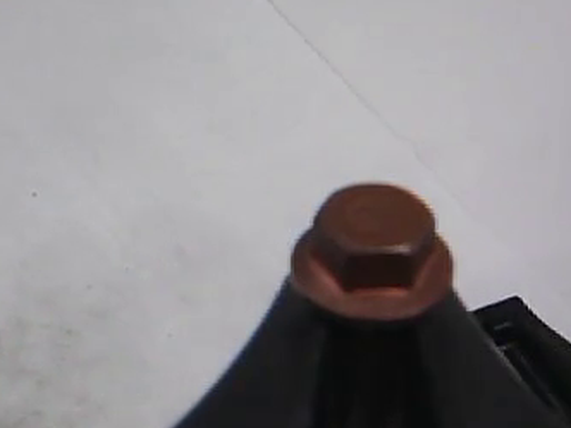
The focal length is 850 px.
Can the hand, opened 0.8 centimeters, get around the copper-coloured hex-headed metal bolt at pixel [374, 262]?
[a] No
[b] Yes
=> a
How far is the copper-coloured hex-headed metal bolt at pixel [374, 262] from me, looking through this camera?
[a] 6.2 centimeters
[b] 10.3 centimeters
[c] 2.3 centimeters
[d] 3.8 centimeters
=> b
